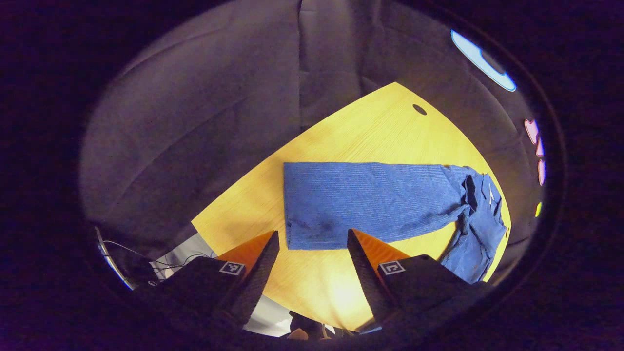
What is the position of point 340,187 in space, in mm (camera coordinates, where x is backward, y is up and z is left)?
(-226, -14, -42)

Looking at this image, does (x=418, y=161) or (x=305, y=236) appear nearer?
(x=305, y=236)

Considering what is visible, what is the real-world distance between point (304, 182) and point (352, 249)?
12.9 centimetres

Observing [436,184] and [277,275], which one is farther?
[436,184]

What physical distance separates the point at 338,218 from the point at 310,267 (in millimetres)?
88

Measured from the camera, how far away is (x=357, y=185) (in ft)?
0.751

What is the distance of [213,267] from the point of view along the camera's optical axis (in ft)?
0.212

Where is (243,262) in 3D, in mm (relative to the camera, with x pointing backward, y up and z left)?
(-83, -63, 46)

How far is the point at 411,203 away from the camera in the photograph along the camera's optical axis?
223mm

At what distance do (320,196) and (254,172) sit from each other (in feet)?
0.354

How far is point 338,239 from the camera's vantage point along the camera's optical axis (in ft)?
0.639

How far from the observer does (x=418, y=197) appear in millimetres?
231

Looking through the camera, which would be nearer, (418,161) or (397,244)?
(397,244)

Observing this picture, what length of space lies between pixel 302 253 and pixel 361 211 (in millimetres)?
108

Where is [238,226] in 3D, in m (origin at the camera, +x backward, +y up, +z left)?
(-0.192, -0.075, 0.102)

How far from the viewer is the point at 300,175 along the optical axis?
0.230 metres

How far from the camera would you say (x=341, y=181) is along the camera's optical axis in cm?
23.0

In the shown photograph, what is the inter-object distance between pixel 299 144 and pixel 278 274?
22.9cm

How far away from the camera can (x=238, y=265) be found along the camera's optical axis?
7.3 cm

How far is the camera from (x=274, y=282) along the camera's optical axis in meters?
0.164
